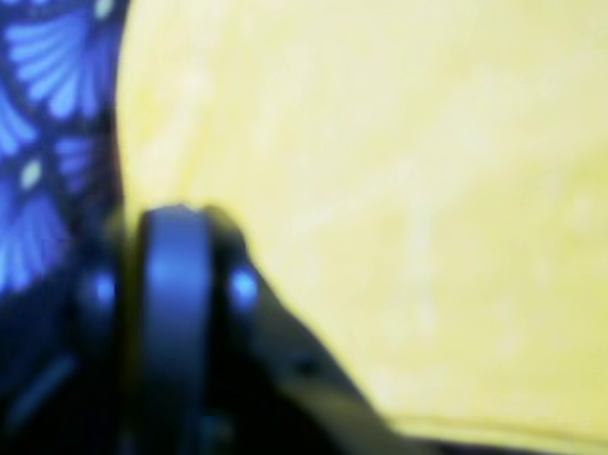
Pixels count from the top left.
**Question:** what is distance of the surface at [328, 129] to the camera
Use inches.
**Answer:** Roughly 6.2 inches.

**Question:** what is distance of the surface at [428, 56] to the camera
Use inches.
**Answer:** Roughly 6.6 inches.

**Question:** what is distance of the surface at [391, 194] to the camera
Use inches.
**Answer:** Roughly 6.2 inches.

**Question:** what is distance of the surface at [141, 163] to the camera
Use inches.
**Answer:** Roughly 5.9 inches.

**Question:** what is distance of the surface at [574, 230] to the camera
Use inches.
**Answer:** Roughly 6.4 inches.

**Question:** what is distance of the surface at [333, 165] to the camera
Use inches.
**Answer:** Roughly 6.1 inches.

